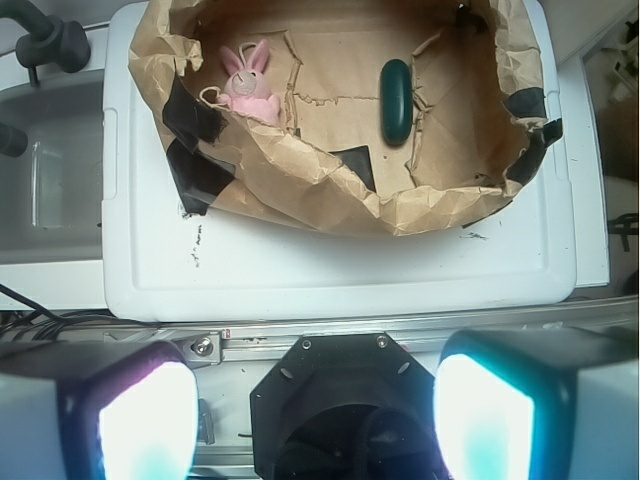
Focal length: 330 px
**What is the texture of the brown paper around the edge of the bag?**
Crumpled and creased

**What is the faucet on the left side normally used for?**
Running water into the sink

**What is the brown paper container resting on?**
A white plastic lid or board

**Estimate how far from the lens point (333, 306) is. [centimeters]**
27.3 cm, roughly.

